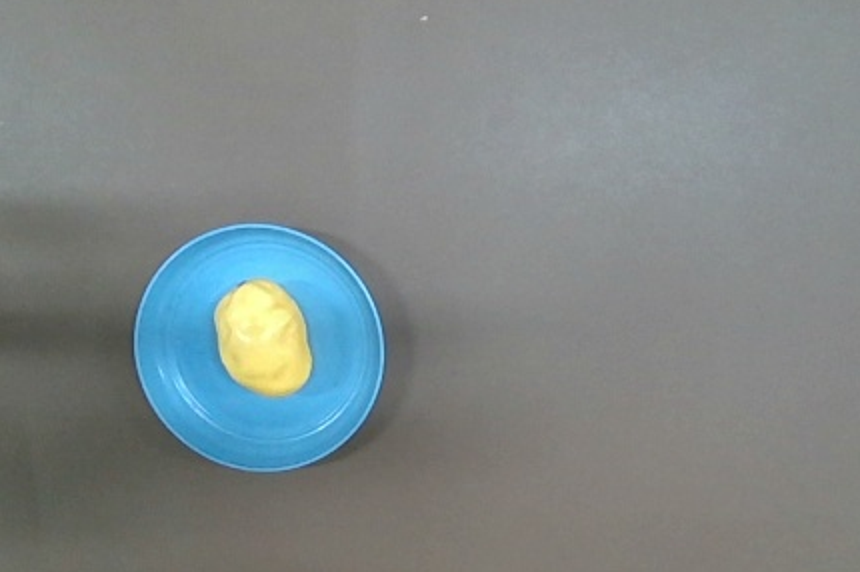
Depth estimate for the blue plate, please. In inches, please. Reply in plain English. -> The distance from the camera to the blue plate comes out to 24.7 inches.
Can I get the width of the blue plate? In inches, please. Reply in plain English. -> The blue plate measures 7.7 inches across.
